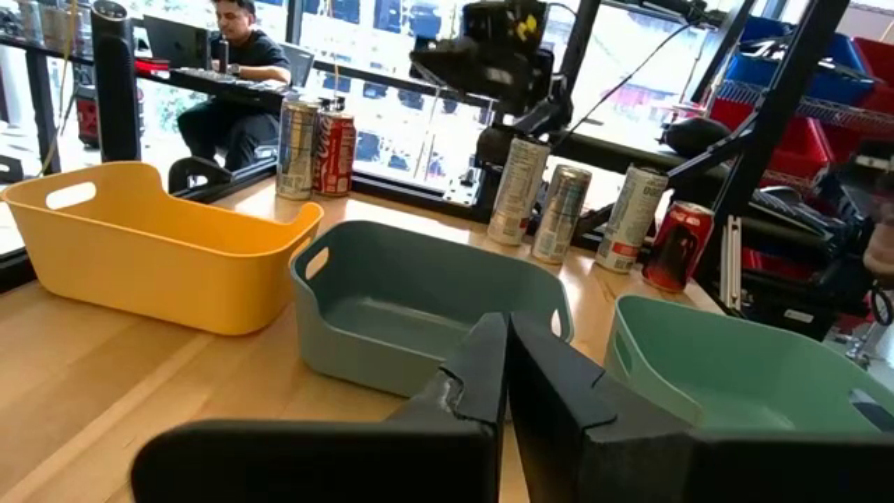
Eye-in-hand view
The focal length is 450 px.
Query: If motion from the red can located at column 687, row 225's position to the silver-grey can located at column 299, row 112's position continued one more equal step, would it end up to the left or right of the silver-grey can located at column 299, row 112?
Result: Left
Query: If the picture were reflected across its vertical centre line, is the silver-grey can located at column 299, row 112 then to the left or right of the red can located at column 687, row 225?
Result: Right
